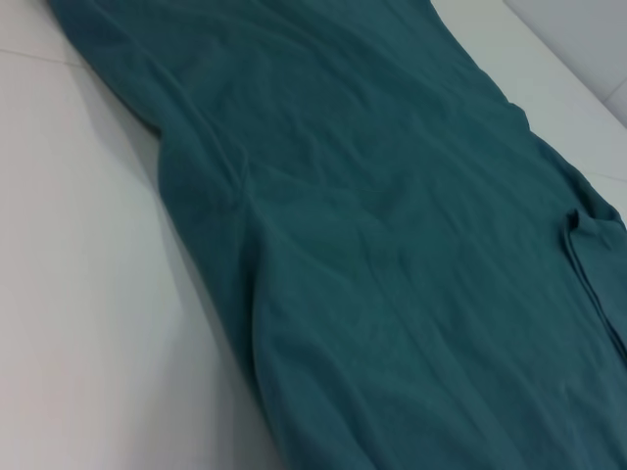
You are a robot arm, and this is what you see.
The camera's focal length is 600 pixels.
[request] Need depth of the spot at pixel <122, 337> from the camera.
[reply] about 0.230 m
[request] Is the spot at pixel <272, 378> at less than 0.13 m from the camera?
[reply] no
[request] How far away does the spot at pixel <159, 30> sit from the point where this was shot?
[reply] about 0.392 m
[request] How much distance lies between the spot at pixel <457, 290> and the shirt located at <392, 246>, point to point?
[reply] about 0.048 m
[request] Find the distance between the spot at pixel <354, 61> and the camera.
[reply] about 0.518 m
